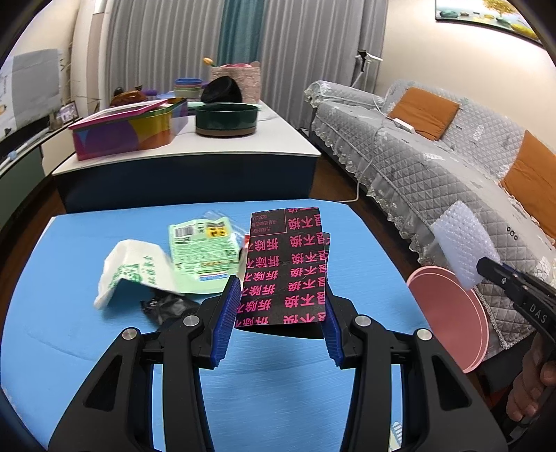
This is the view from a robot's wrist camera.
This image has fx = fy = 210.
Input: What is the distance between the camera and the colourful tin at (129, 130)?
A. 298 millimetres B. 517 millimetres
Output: A
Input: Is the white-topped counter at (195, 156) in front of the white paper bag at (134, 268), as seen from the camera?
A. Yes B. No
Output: B
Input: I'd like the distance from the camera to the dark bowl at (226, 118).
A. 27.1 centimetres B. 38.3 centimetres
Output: B
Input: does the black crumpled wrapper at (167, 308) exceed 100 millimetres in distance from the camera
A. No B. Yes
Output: B
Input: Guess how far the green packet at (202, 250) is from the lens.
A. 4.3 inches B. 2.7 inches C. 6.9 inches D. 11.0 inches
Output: D
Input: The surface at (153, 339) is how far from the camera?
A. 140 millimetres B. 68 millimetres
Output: B
